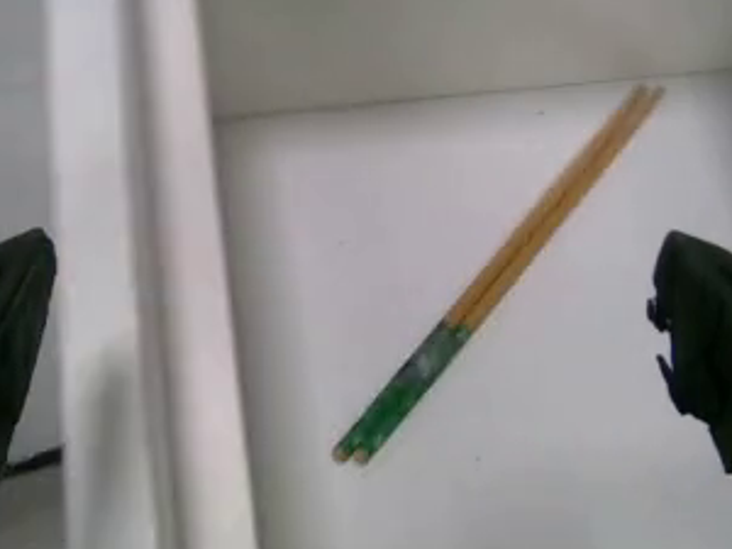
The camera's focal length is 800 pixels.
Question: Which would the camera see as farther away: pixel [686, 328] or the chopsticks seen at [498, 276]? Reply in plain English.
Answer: Looks like the chopsticks seen at [498, 276].

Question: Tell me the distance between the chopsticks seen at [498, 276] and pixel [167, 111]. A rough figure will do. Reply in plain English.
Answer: Straight line: 18 cm.

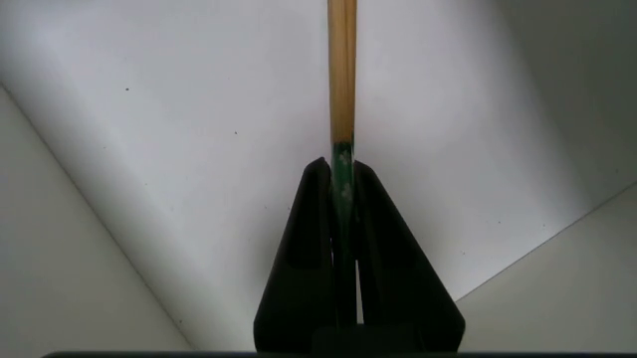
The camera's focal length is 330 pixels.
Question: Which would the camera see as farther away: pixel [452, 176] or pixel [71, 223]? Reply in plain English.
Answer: Looks like pixel [452, 176].

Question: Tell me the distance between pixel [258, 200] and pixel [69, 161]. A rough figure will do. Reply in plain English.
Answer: Straight line: 11 cm.

